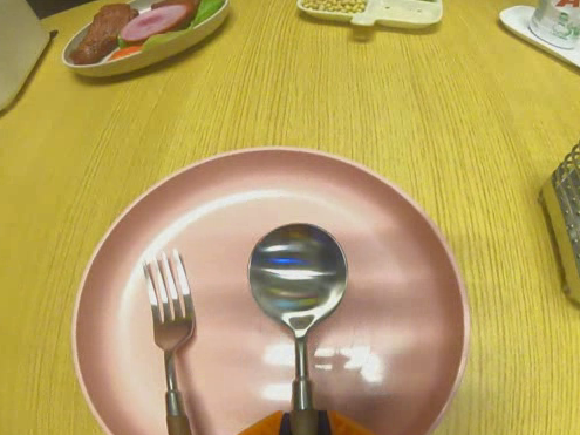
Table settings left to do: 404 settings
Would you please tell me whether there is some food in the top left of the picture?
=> Yes, there is some food in a dish at the top left.
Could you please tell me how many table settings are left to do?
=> There are 404 table settings left to do.
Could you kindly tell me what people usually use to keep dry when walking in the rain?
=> An umbrella or raincoat
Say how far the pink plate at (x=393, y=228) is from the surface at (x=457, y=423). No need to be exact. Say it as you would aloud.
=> Twelve centimetres.
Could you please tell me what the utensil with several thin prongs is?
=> A fork
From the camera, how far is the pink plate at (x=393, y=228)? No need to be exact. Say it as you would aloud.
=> Twenty centimetres.
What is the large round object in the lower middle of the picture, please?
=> A pink plate
